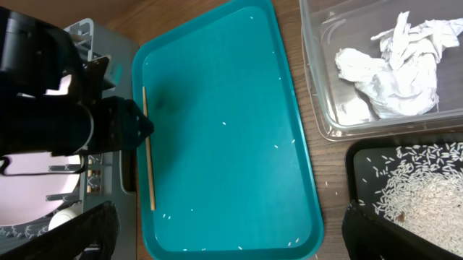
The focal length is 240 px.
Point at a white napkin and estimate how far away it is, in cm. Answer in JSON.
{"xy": [396, 79], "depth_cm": 25.9}
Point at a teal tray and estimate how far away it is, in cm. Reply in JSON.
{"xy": [236, 201], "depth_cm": 35.8}
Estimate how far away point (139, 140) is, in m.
0.322
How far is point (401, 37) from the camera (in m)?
0.256
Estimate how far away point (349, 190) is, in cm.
29.8
